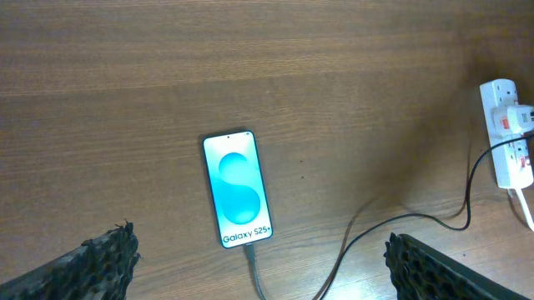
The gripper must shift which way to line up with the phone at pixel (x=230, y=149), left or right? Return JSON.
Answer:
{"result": "left"}
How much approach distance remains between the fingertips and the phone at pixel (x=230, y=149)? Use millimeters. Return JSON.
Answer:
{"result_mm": 276}
